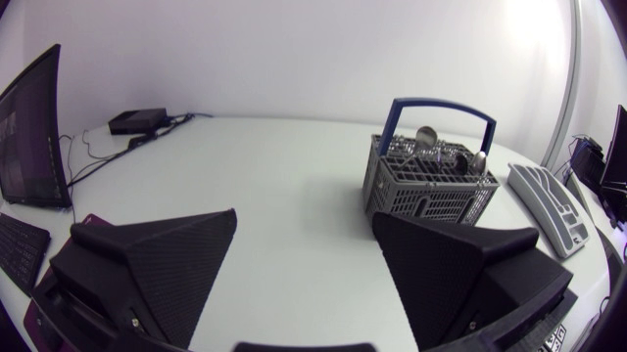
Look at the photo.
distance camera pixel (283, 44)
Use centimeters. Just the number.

63.5

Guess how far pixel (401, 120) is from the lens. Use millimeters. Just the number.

756

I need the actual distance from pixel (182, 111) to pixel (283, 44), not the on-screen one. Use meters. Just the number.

0.462

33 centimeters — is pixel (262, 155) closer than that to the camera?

No

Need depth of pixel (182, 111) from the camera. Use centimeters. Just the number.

75.8

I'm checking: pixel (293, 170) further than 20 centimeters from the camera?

Yes

